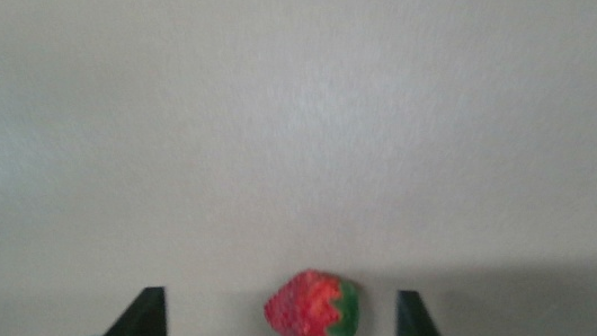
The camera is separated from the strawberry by eighteen centimetres.
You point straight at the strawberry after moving one centimetre to the right and one centimetre down.
